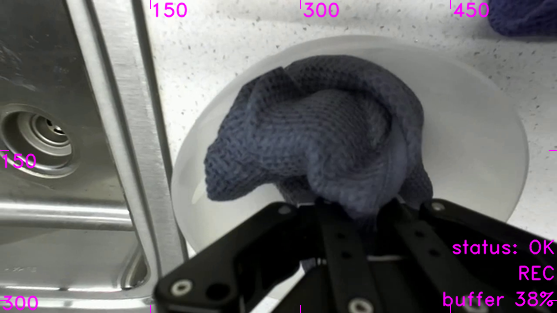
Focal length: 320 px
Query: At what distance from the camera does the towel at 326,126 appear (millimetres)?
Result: Its depth is about 115 millimetres.
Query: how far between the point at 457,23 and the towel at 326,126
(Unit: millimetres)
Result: About 151 millimetres, straight-line.
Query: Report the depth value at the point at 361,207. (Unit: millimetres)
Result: It's 113 millimetres away.
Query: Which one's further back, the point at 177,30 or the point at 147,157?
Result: The point at 147,157 is further away.
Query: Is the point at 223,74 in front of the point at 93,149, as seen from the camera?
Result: yes
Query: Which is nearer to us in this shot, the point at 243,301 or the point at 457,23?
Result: Going with the point at 243,301.
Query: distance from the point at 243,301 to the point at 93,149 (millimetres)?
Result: Just about 395 millimetres.
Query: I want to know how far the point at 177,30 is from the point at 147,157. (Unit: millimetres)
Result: The distance is about 112 millimetres.
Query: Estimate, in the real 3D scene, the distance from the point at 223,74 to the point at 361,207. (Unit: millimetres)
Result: approx 156 millimetres
